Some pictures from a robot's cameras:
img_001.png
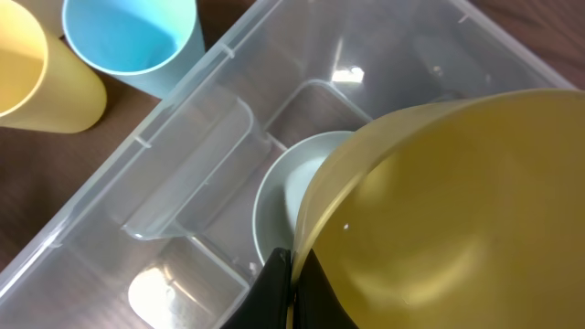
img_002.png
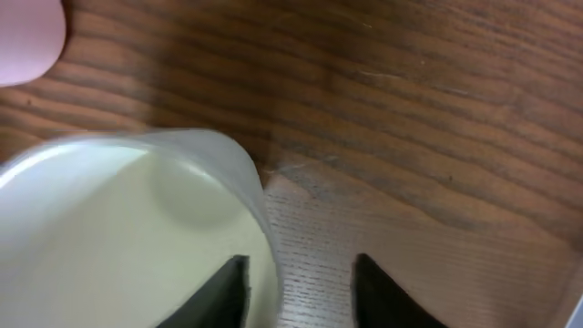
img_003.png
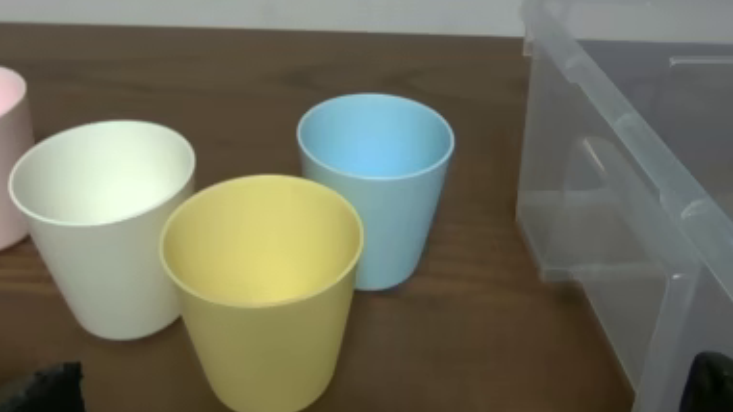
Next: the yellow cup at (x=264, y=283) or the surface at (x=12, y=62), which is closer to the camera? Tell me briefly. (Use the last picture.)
The yellow cup at (x=264, y=283) is closest.

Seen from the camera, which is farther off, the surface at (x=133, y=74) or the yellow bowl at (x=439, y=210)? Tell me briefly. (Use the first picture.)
I'd go with the surface at (x=133, y=74).

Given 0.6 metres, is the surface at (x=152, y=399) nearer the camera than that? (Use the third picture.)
yes

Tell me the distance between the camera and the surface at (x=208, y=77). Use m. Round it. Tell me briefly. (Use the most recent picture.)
I'd say 0.51 metres.

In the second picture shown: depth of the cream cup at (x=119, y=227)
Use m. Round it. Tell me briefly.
Close to 0.12 metres.

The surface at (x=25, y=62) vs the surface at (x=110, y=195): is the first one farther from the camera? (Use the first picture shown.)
yes

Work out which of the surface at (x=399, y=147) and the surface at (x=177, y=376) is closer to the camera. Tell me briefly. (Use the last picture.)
The surface at (x=177, y=376) is the nearer one.

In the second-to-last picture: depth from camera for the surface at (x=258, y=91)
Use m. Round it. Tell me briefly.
Around 0.15 metres.

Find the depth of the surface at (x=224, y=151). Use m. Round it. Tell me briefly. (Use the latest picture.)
0.43 metres.

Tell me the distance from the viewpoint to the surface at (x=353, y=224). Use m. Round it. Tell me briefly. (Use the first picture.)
It's about 0.13 metres away.

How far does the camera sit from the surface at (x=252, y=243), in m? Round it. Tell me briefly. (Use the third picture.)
Maybe 0.28 metres.

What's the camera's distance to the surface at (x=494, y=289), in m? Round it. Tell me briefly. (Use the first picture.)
Its depth is about 0.13 metres.

